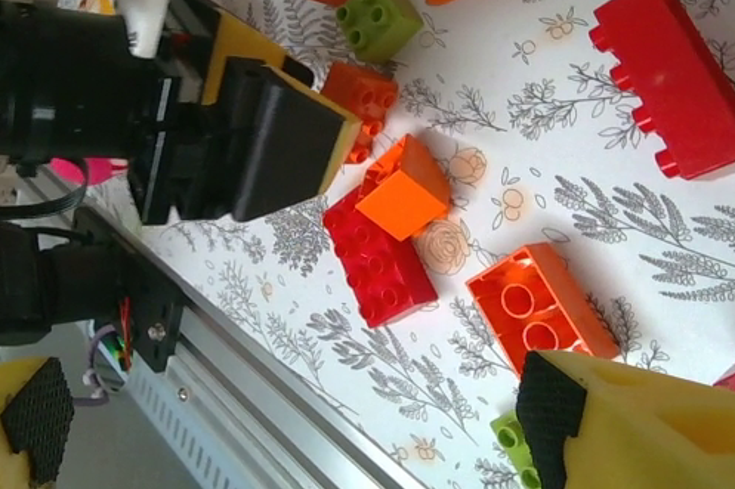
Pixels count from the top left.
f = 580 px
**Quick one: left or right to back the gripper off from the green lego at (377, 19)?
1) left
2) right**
1

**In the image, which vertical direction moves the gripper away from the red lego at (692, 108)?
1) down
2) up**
1

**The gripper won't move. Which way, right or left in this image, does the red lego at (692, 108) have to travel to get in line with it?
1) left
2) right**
1

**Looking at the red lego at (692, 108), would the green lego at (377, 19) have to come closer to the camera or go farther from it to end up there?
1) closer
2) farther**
1

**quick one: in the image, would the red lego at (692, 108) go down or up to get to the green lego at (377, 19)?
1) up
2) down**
1

